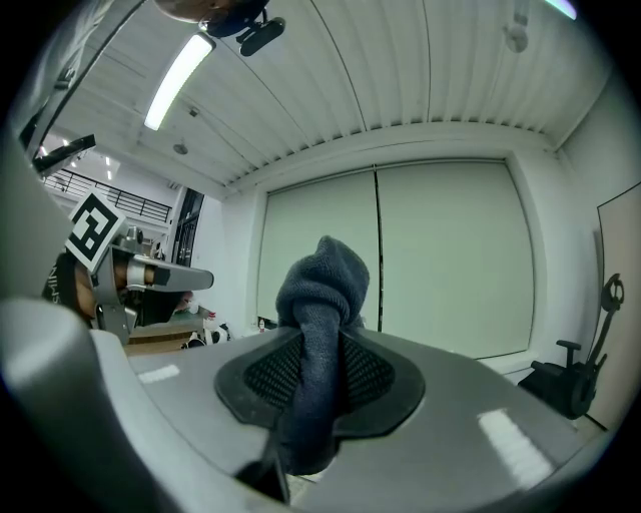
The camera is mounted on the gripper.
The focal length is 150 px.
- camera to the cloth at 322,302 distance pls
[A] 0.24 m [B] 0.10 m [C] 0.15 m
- [B] 0.10 m
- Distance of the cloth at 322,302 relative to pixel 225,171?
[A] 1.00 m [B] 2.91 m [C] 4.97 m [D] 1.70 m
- [B] 2.91 m
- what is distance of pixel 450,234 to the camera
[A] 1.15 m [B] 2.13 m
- [A] 1.15 m
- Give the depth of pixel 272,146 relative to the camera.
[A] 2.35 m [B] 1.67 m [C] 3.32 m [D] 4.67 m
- [B] 1.67 m
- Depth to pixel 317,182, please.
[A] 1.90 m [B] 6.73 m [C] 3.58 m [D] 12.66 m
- [A] 1.90 m
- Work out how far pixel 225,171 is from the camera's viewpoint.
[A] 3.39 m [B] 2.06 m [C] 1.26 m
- [B] 2.06 m
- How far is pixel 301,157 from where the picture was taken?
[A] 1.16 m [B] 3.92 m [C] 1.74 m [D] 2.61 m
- [C] 1.74 m
